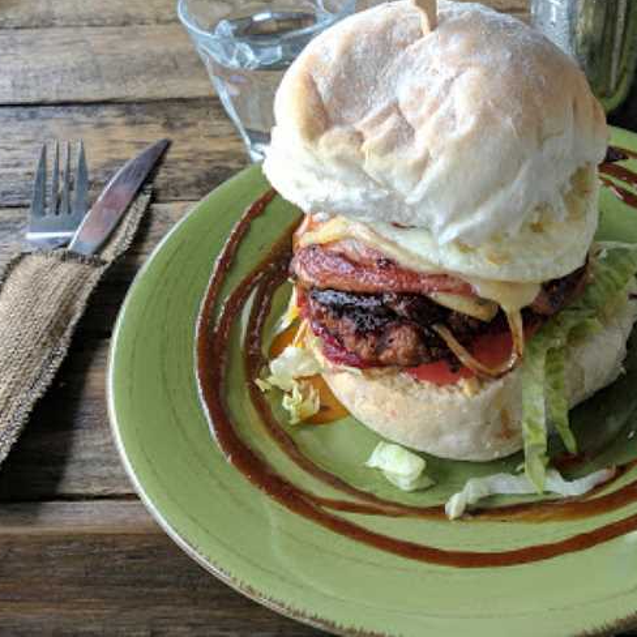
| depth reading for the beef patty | 48.7cm |
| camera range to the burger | 45.9cm |
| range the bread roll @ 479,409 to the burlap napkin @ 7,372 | 17.1cm |
